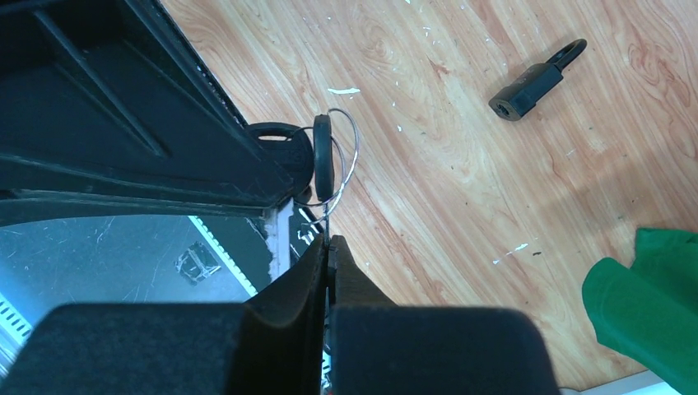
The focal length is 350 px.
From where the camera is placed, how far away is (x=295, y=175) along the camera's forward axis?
0.12 m

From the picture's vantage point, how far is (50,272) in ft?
1.62

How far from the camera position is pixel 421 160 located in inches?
15.21

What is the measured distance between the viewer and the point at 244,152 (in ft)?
0.36

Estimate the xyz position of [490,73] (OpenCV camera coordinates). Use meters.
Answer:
(0.146, -0.122, 0.353)

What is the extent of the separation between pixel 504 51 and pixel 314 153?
313 mm

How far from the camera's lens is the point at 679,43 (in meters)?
0.33

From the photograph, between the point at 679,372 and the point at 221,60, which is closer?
the point at 679,372

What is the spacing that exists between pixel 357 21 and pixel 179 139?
0.30 metres

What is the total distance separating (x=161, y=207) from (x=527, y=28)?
36.6 cm

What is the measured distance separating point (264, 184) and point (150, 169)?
0.03 meters

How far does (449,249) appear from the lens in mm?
409

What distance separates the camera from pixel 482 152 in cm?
37.5

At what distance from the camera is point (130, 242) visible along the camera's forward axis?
0.46 metres

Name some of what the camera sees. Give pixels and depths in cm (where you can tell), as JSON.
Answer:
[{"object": "key", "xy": [323, 160], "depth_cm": 11.3}, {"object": "padlock", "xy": [533, 82], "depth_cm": 30.2}, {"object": "wire ring", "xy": [350, 157]}]

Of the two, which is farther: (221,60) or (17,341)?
(17,341)

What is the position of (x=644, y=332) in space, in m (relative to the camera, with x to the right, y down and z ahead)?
(0.203, 0.093, 0.238)
